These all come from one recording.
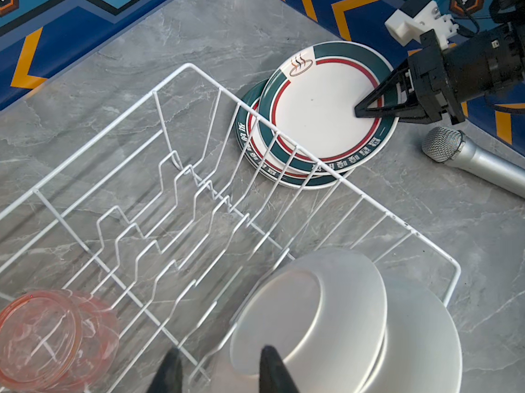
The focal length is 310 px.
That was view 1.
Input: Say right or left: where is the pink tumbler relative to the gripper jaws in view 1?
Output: Left
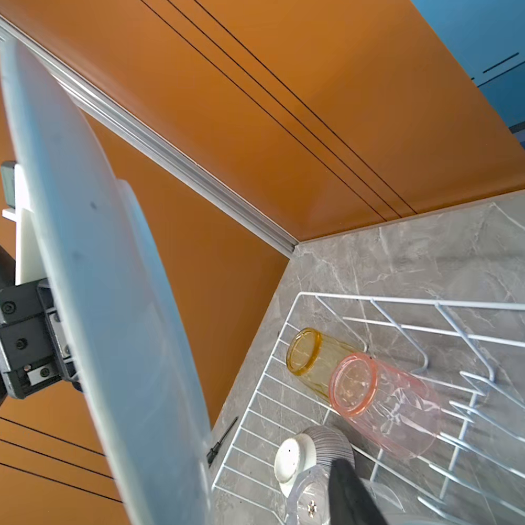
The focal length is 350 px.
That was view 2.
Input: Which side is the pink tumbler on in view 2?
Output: Right
